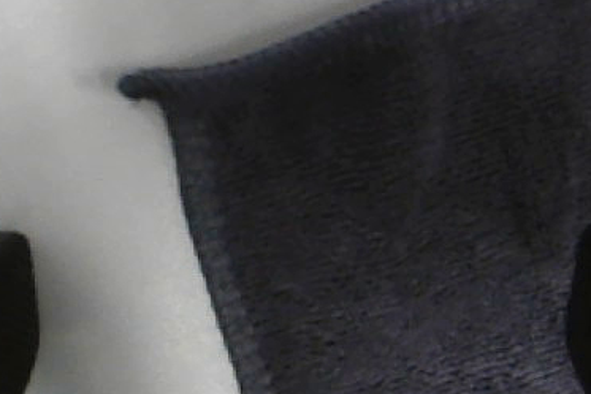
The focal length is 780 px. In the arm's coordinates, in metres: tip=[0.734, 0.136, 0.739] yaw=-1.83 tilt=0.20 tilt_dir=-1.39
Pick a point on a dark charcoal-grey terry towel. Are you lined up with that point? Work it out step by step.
Dark charcoal-grey terry towel: pixel (395, 173)
Where the gripper would land: (292, 260)
Gap right in the image ~ 0.017 m
Gap up in the image ~ 0.015 m
Image right, in the arm's axes = (cos(yaw), sin(yaw)) = (cos(-1.83), sin(-1.83)) = (-0.256, -0.967)
Image up, in the arm's axes = (-sin(yaw), cos(yaw)) = (0.967, -0.256)
Move = gap right * image right + gap up * image up = 0.017 * (-0.256, -0.967) + 0.015 * (0.967, -0.256) = (0.010, -0.020) m
Target = tip + move = (0.734, 0.136) + (0.010, -0.020) = (0.744, 0.116) m
Distance to move = sqrt(0.010**2 + (-0.020)**2) = 0.022 m
Lined up (within 0.02 m)? 0.022 >= 0.02, so no
